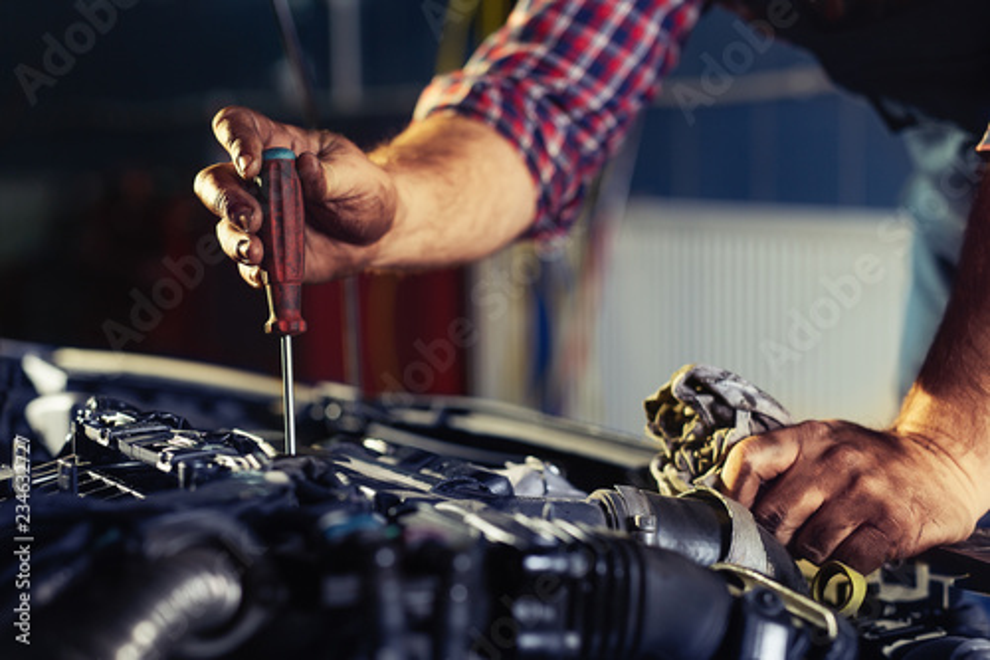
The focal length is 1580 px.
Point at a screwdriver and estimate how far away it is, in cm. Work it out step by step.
Position in the image: (282, 268)
Endpoints: (278, 149), (290, 454)
Size in the image = sqrt((290 - 278)^2 + (454 - 149)^2) = 305 px
Physical size: about 10.5 cm
Depth = focal length * physical size / size in the image = 1580 * 10.5 / 305 = 54.4 cm
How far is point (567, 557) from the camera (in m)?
0.43
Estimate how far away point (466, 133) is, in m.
0.82
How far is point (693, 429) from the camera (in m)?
0.58
